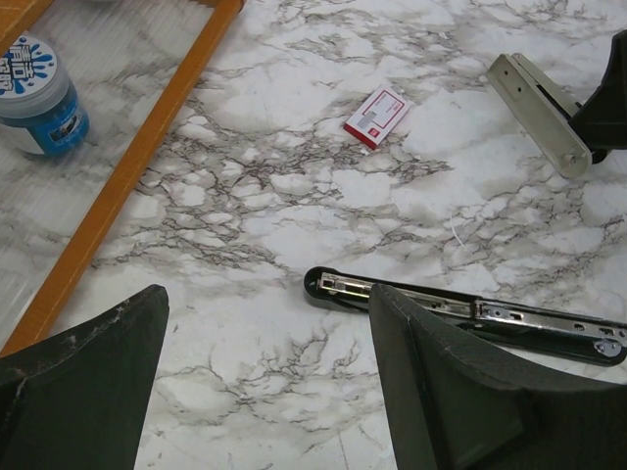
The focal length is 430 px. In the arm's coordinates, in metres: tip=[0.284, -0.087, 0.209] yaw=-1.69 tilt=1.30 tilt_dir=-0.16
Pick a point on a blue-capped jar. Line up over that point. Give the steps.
Blue-capped jar: pixel (25, 92)
Going straight down, the gripper lands at: (244, 370)
Gap right in the picture ≈ -0.164 m
Gap up in the picture ≈ 0.172 m
Picture right, in the arm's axes = (cos(yaw), sin(yaw)) = (cos(-1.69), sin(-1.69)) = (-0.119, -0.993)
Picture up, in the arm's axes = (-sin(yaw), cos(yaw)) = (0.993, -0.119)
Move = gap right · picture right + gap up · picture up = -0.164 · (-0.119, -0.993) + 0.172 · (0.993, -0.119) = (0.190, 0.142) m
Goal = tip + move = (0.284, -0.087) + (0.190, 0.142) = (0.474, 0.055) m
Length of the move = √(0.190² + 0.142²) = 0.237 m
Lined up already (within 0.02 m)? 0.237 ≥ 0.02, so no
